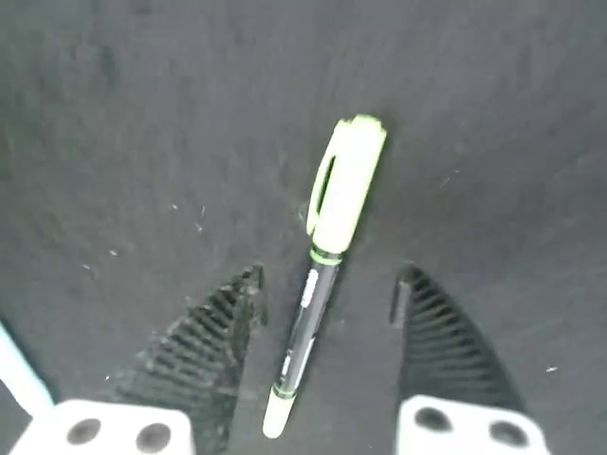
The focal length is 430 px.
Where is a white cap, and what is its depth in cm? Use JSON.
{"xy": [279, 407], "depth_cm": 17.7}
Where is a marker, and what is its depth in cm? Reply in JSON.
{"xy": [348, 163], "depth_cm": 12.3}
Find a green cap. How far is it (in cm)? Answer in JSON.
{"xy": [355, 146], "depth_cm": 12.0}
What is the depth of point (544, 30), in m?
0.115
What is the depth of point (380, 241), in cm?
14.7
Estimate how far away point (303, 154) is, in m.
0.134
